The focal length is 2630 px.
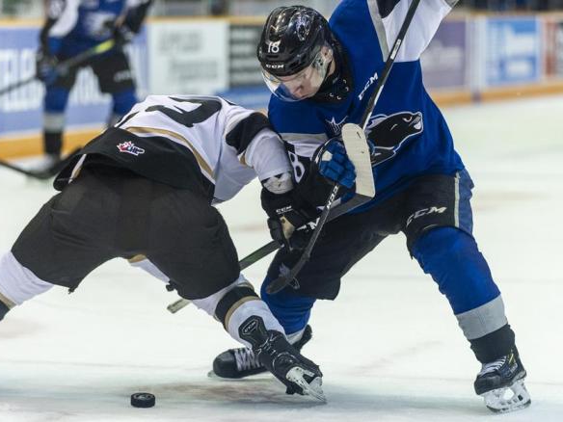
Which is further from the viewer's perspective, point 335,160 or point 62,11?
point 62,11

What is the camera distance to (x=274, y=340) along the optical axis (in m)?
5.86

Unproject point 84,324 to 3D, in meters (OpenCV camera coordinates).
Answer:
(-0.61, 0.35, 8.10)

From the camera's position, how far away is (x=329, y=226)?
6.43 m

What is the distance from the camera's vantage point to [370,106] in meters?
5.91

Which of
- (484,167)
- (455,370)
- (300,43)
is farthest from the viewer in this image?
(484,167)

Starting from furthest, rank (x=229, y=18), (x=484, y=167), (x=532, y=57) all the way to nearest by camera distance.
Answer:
(x=532, y=57), (x=229, y=18), (x=484, y=167)

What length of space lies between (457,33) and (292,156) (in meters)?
18.8

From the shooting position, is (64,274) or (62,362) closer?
(64,274)

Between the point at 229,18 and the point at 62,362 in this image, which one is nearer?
the point at 62,362

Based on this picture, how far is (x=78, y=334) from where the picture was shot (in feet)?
25.6

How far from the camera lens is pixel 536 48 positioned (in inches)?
1064

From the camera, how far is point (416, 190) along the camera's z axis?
617 cm

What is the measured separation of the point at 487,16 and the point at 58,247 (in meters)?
20.0

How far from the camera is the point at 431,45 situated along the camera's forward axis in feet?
77.4

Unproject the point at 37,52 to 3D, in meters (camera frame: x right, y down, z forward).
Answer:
(-1.45, -0.94, 15.59)

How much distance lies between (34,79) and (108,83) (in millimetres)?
684

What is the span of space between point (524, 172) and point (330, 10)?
22.7 feet

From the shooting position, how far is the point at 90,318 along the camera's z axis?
828cm

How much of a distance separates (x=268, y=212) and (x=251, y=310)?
296mm

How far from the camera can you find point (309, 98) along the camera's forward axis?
609cm

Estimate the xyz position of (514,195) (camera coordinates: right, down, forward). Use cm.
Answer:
(123, -8, 1387)

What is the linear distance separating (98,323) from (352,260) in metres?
1.81
